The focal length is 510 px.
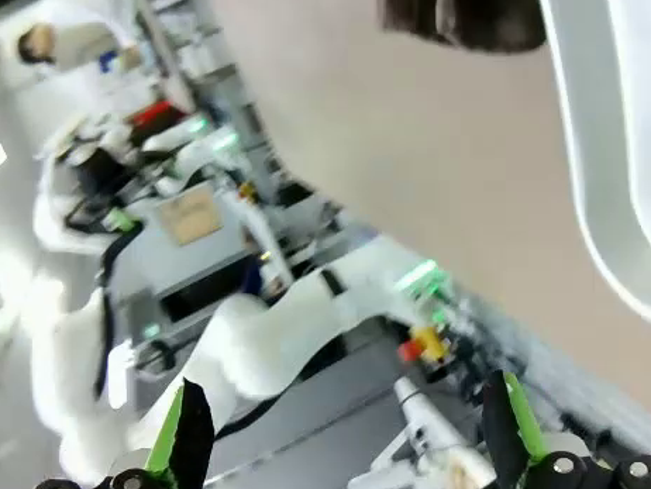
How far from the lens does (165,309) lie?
5.475 metres

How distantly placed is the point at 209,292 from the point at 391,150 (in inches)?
209.44

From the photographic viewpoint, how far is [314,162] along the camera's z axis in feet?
2.360

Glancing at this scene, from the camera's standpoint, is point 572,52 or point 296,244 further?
point 296,244

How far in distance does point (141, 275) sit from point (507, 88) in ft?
17.840

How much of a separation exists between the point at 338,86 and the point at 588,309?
323mm

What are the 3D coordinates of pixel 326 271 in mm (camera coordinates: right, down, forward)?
(1, 42, 809)

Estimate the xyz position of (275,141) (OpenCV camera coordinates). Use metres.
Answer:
(-0.087, -0.178, 0.879)

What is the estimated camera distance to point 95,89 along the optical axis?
482.4 centimetres

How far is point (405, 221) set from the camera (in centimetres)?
51.8

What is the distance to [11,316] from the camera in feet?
10.244

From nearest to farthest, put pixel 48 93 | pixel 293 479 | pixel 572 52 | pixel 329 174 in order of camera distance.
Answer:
pixel 572 52 → pixel 329 174 → pixel 293 479 → pixel 48 93

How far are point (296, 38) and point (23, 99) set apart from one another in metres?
5.287

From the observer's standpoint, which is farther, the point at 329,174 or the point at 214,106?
the point at 214,106

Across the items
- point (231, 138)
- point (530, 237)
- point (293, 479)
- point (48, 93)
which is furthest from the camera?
point (48, 93)

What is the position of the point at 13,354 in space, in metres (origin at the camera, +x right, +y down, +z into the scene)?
(-2.035, 0.724, 2.878)

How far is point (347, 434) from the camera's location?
136.15 inches

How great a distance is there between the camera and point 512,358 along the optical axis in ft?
2.418

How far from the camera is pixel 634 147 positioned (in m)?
0.195

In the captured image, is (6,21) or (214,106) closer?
(214,106)

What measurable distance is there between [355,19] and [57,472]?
10.390 ft

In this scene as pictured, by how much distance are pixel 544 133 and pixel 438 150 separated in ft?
0.417

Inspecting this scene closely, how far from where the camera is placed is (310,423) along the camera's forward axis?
3620 millimetres
